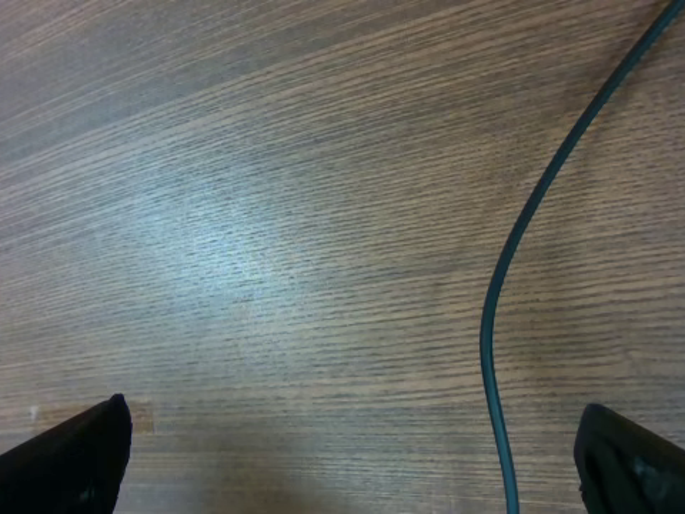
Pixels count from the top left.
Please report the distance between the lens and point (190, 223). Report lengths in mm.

Approximately 224 millimeters.

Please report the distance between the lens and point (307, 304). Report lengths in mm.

Approximately 203 millimeters.

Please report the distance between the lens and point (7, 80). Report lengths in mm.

Approximately 267 millimeters.

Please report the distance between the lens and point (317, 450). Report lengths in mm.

Approximately 203 millimeters.

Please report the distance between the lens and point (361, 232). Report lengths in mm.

Approximately 193 millimeters.

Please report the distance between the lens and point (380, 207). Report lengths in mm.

Approximately 190 millimeters.

